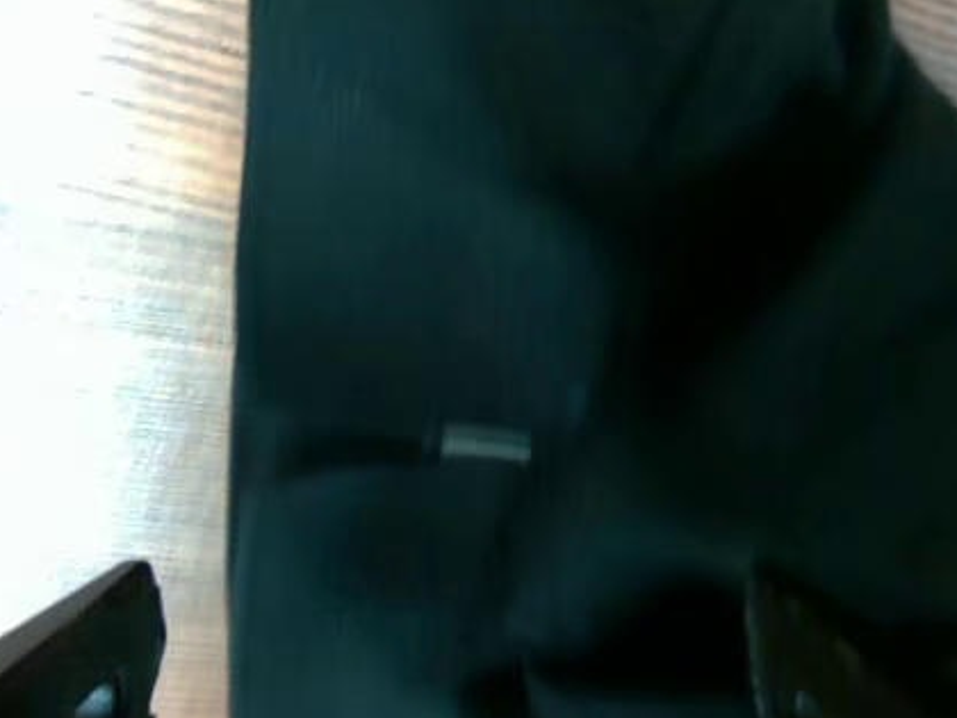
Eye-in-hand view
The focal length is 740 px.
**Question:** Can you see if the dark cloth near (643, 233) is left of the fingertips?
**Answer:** no

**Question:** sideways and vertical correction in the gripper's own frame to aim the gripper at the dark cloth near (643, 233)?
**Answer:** 3.2 cm to the right; 3.2 cm up

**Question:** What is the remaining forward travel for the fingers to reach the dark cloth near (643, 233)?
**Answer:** about 5.2 cm

